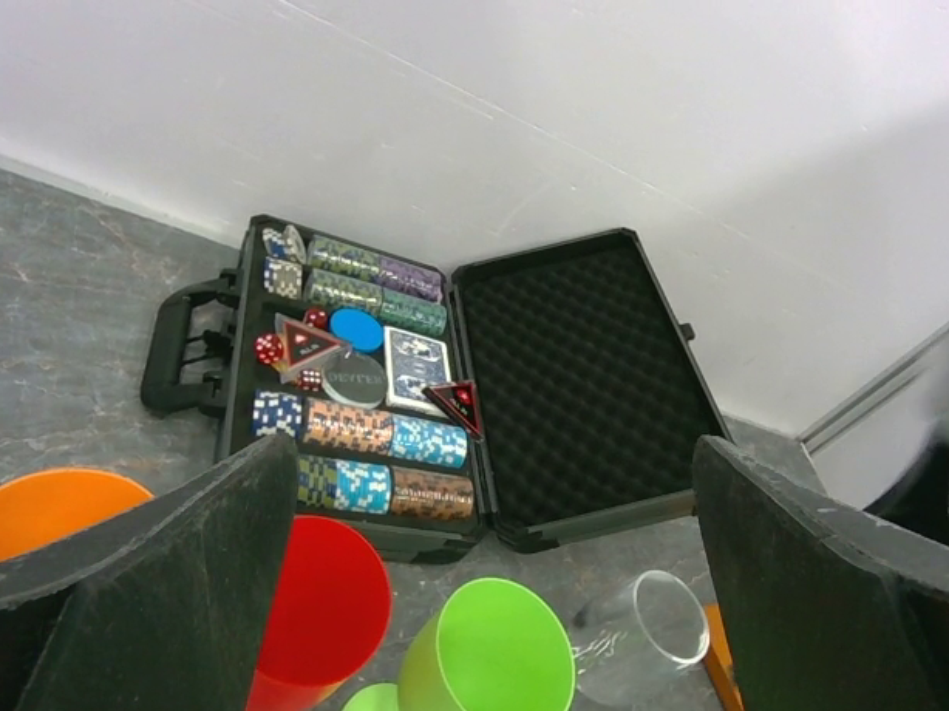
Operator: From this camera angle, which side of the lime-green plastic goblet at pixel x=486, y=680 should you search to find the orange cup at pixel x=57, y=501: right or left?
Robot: left
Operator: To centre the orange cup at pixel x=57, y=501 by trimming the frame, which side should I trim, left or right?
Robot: right
